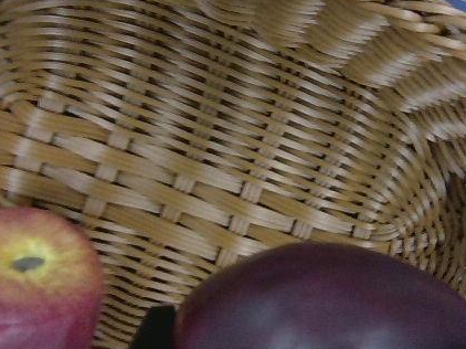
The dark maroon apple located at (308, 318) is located 1.0in from the end effector's fingertips.
